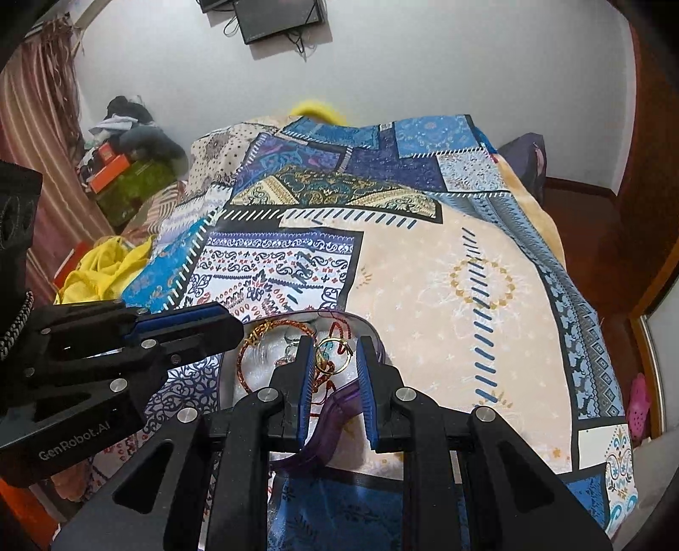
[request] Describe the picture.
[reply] A black gripper with blue-edged tips reaches toward a clear and purple container of jewelry on a bed with a patchwork-patterned cover, with a curtain, piled clothes and a pale wall behind.
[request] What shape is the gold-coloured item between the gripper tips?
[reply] It is a round ring shape.
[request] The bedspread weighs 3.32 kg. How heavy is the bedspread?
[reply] The bedspread weighs 3.32 kg.
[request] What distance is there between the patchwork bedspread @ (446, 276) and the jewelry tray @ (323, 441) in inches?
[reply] 5.9 inches
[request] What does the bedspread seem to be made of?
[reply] It seems to be made of printed fabric.
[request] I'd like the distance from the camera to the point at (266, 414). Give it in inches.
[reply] 2.8 inches
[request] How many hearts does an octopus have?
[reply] An octopus has three hearts.
